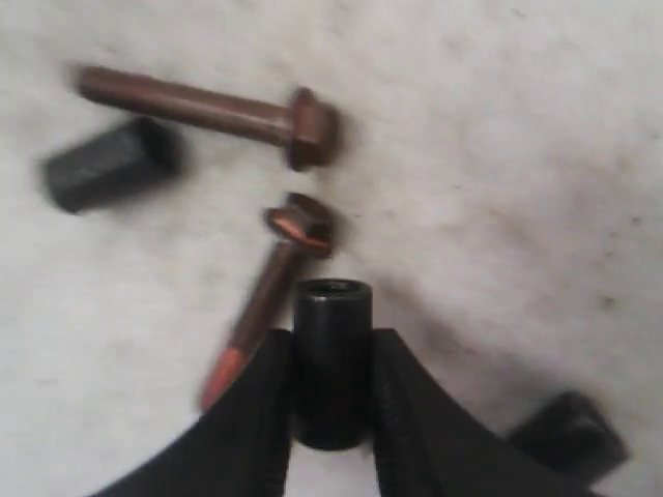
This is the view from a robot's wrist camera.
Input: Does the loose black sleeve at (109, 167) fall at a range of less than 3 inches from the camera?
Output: No
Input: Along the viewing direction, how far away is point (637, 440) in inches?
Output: Around 4.9 inches
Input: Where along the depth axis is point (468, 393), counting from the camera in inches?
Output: Around 5.2 inches
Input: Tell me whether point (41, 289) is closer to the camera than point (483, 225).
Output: No
